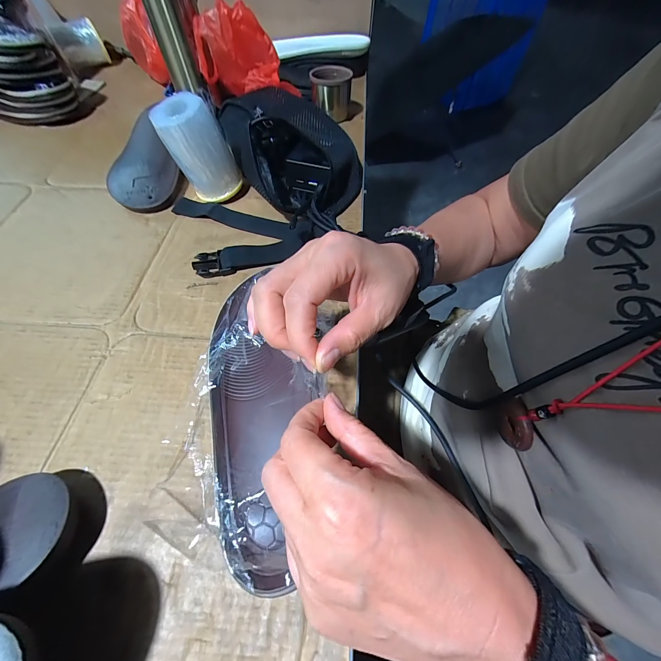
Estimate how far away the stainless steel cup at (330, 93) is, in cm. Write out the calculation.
Endpoints: (336, 65), (337, 123)
Real span ≈ 10.2 cm
Apparent span = √((337 − 336)² + (123 − 65)²) = 58 px
Focal length ≈ 290 px
Distance = focal length × real span / apparent span = 290 × 10.2 / 58 = 51.0 cm
